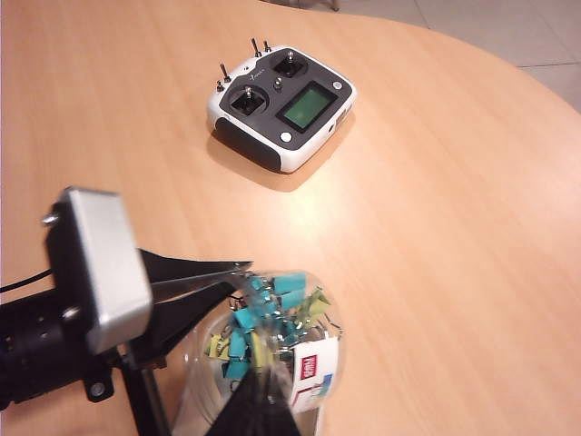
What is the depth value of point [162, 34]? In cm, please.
approx. 69.2cm
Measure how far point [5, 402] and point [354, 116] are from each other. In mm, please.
approx. 502mm
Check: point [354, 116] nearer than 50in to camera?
yes
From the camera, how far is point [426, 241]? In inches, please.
approx. 18.8in
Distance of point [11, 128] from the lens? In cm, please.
approx. 57.0cm
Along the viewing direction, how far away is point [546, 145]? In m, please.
approx. 0.562m
